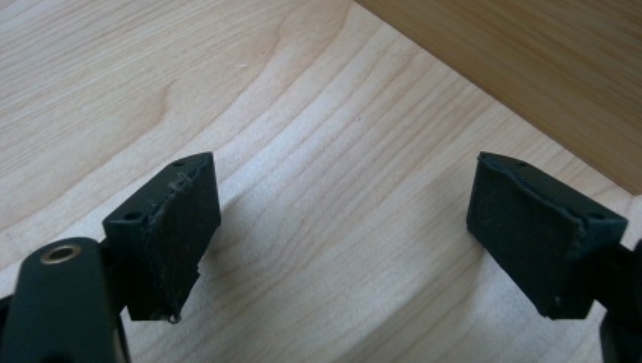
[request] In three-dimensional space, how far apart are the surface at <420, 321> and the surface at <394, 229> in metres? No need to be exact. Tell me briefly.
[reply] Between the surface at <420, 321> and the surface at <394, 229>, the distance is 0.03 m.
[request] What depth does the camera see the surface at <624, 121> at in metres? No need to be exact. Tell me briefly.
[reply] The surface at <624, 121> is at a depth of 0.09 m.
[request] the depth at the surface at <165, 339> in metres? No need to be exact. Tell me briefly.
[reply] The depth of the surface at <165, 339> is 0.09 m.
